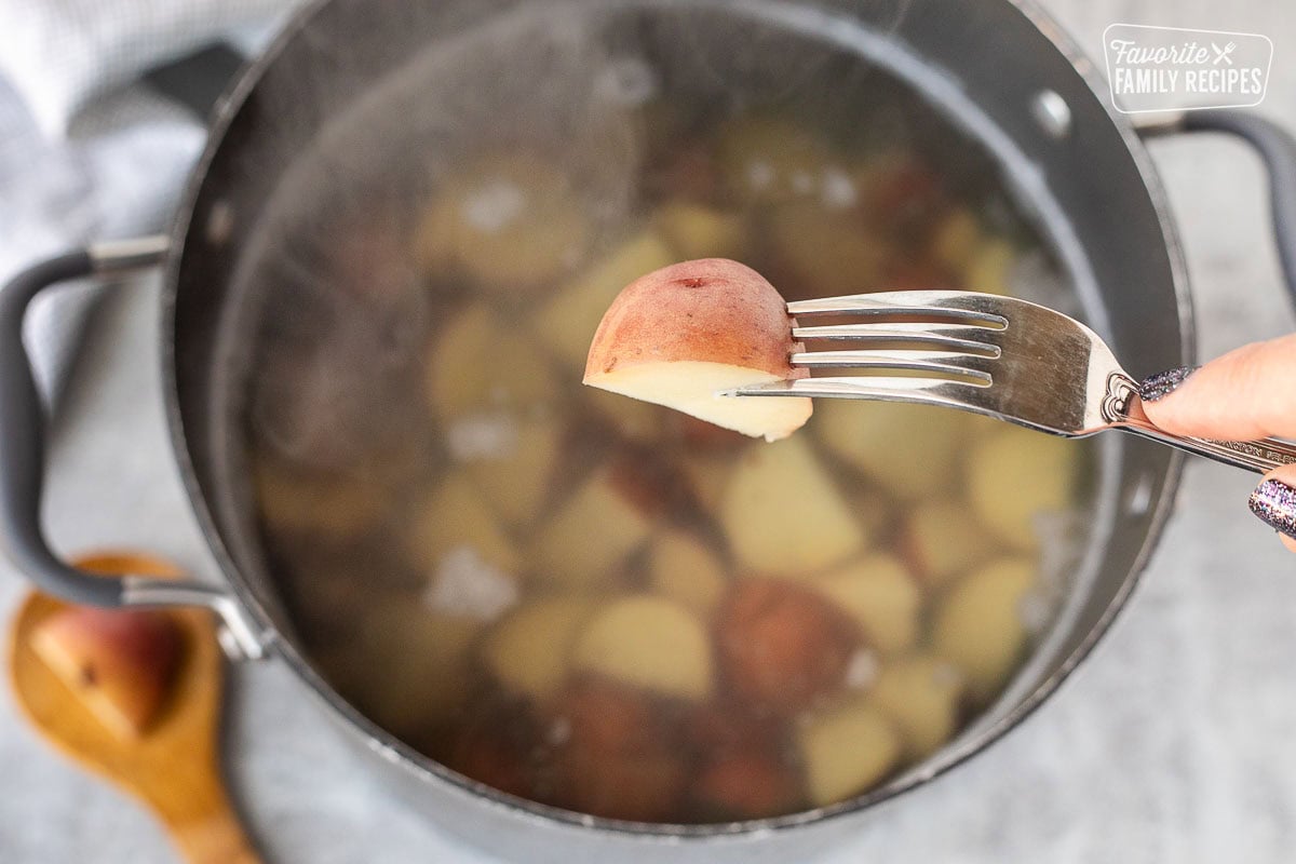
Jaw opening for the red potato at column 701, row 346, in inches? 1.7 inches
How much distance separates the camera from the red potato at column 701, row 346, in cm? 35.3 centimetres
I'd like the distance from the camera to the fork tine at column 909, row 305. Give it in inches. 13.8 inches
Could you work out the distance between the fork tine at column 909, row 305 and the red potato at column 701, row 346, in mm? 44 millimetres
